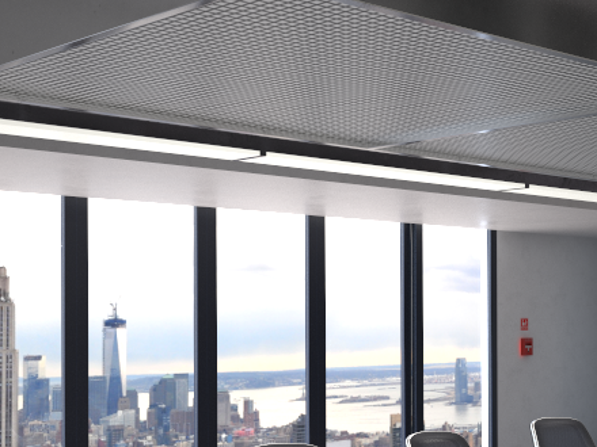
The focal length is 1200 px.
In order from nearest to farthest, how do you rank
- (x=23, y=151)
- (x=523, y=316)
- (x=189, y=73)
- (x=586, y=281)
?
(x=189, y=73) < (x=23, y=151) < (x=523, y=316) < (x=586, y=281)

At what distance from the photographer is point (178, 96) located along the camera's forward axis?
11.2 feet

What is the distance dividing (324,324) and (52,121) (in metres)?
5.37

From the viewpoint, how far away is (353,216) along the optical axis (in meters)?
9.68

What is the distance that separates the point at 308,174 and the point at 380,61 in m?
4.26

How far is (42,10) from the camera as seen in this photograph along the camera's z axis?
278 cm

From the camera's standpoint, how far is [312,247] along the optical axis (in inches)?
390

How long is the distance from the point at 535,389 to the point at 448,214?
9.54ft

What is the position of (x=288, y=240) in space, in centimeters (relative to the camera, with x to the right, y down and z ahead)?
(-8, 14, 973)

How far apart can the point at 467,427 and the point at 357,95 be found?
8.04 meters

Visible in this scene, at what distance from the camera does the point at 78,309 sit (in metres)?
8.34

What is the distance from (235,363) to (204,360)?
0.32m

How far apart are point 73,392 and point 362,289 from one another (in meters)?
2.98

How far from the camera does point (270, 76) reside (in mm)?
3156

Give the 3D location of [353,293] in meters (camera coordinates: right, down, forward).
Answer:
(0.47, 0.60, 10.20)

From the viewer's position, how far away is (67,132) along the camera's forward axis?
489cm

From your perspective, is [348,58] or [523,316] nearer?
[348,58]

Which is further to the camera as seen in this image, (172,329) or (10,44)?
(172,329)

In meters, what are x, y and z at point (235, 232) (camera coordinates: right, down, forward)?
(-0.49, 0.07, 9.37)

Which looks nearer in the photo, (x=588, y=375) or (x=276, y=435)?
(x=276, y=435)

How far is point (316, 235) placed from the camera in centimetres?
994

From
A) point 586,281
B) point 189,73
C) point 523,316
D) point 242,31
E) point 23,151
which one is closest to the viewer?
point 242,31

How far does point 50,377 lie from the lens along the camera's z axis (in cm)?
817
